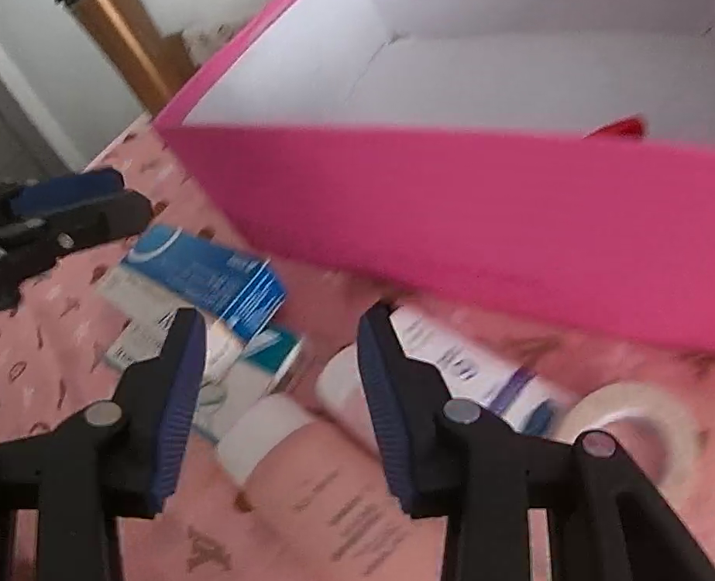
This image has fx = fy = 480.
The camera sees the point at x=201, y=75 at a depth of 24.3 centimeters.
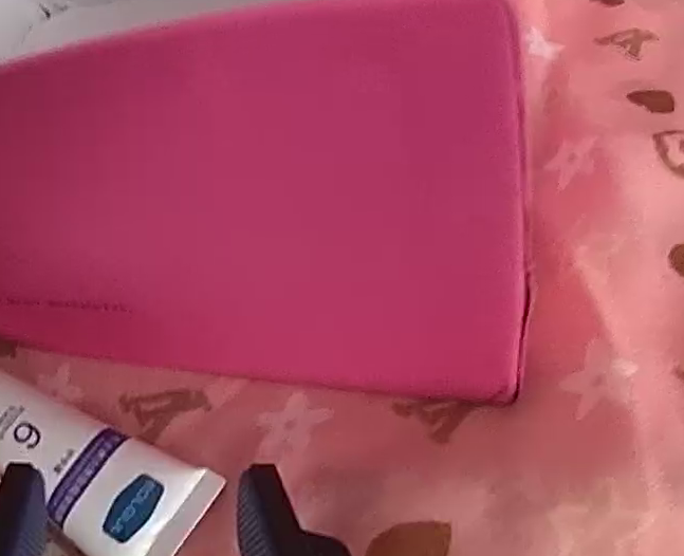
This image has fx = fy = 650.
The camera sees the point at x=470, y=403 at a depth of 15.3 centimeters.
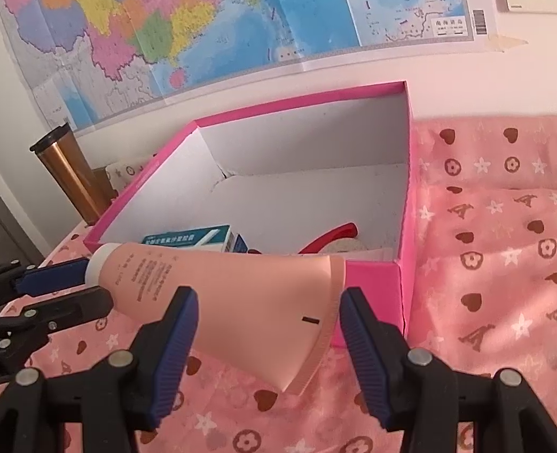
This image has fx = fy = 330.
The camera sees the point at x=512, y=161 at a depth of 30.5 centimeters.
